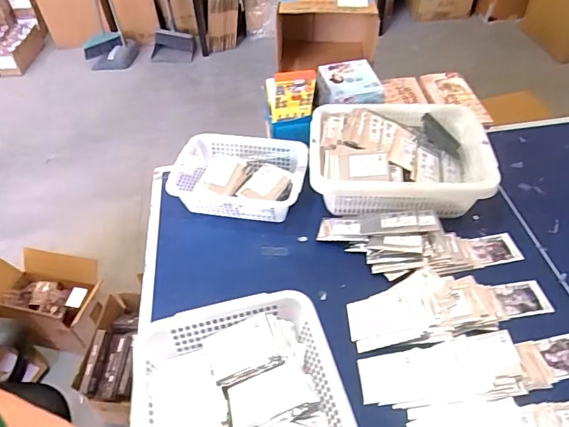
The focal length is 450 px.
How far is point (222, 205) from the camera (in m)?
0.899
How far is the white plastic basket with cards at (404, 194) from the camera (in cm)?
93.5
